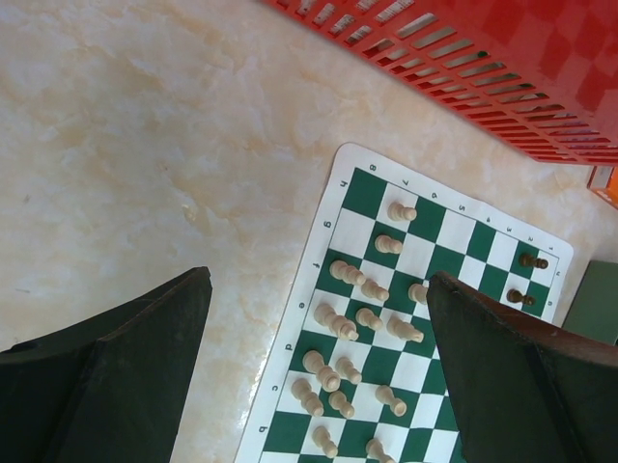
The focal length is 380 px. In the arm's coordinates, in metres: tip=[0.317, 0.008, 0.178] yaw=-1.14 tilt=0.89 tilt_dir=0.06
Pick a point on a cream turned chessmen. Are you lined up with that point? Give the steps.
Cream turned chessmen: at (314, 364)
Where the gripper would land, going straight down: (234, 245)
Gap right in the image ≈ 0.064 m
Gap up in the image ≈ -0.102 m
Image right, in the arm's axes = (cos(yaw), sin(yaw)) = (cos(-1.14), sin(-1.14)) = (0.418, -0.909)
Image up, in the arm's axes = (-sin(yaw), cos(yaw)) = (0.909, 0.418)
Move = gap right × image right + gap up × image up = 0.064 × (0.418, -0.909) + (-0.102) × (0.909, 0.418) = (-0.066, -0.101) m
Target = tip + move = (0.317, 0.008) + (-0.066, -0.101) = (0.251, -0.093) m
Distance to move = √((-0.066)² + (-0.101)²) = 0.121 m
Lined up (within 0.02 m)? 0.121 ≥ 0.02, so no
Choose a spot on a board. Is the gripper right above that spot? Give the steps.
Board: at (460, 235)
Where the gripper would land, going straight down: (234, 245)
Gap right in the image ≈ 0.228 m
Gap up in the image ≈ 0.002 m
Image right, in the arm's axes = (cos(yaw), sin(yaw)) = (cos(-1.14), sin(-1.14)) = (0.418, -0.909)
Image up, in the arm's axes = (-sin(yaw), cos(yaw)) = (0.909, 0.418)
Move = gap right × image right + gap up × image up = 0.228 × (0.418, -0.909) + 0.002 × (0.909, 0.418) = (0.097, -0.206) m
Target = tip + move = (0.317, 0.008) + (0.097, -0.206) = (0.414, -0.198) m
Distance to move = √(0.097² + (-0.206)²) = 0.228 m
Lined up (within 0.02 m)? 0.228 ≥ 0.02, so no
